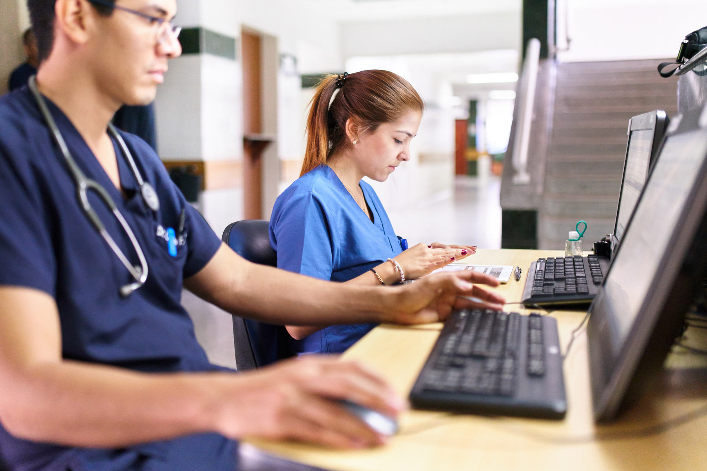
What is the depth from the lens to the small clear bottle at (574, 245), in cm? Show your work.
Opposite edges: (573, 231), (573, 256)
Real span across the view ~ 8.3 cm
Apparent span = 256 - 231 = 25 px
Focal length ~ 590 px
Depth = focal length * real span / apparent span = 590 * 8.3 / 25 = 195.9 cm
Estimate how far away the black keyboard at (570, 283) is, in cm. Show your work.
Opposite edges: (525, 283), (603, 277)
Real span across the view ~ 17.8 cm
Apparent span = sqrt((603 - 525)**2 + (283 - 277)**2) = 78 px
Depth = focal length * real span / apparent span = 590 * 17.8 / 78 = 134.6 cm
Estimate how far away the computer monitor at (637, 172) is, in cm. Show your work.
Opposite edges: (667, 116), (611, 257)
Real span across the view ~ 37.3 cm
Apparent span = sqrt((667 - 611)**2 + (257 - 116)**2) = 152 px
Depth = focal length * real span / apparent span = 590 * 37.3 / 152 = 144.8 cm
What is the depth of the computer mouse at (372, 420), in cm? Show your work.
Opposite edges: (342, 405), (398, 429)
Real span across the view ~ 5.9 cm
Apparent span = sqrt((398 - 342)**2 + (429 - 405)**2) = 61 px
Depth = focal length * real span / apparent span = 590 * 5.9 / 61 = 57.1 cm
